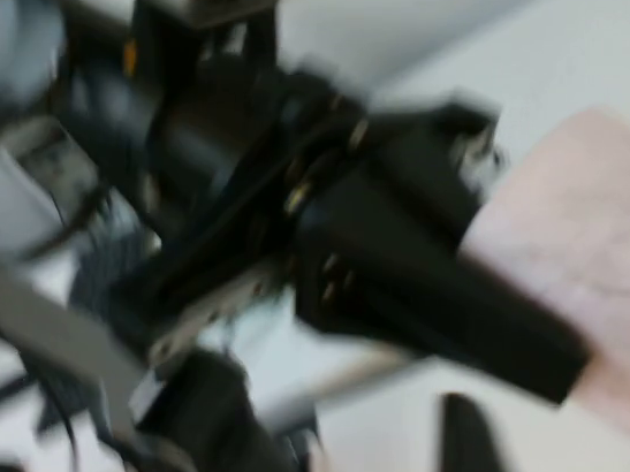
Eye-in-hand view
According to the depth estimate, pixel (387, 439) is 59.9 cm from the camera.
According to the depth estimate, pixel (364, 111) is 21.5 cm from the camera.
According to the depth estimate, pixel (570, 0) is 97.4 cm from the camera.
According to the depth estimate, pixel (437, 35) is 104.6 cm from the camera.
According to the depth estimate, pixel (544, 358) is 16.8 cm from the camera.
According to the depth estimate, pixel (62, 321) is 48.3 cm from the camera.
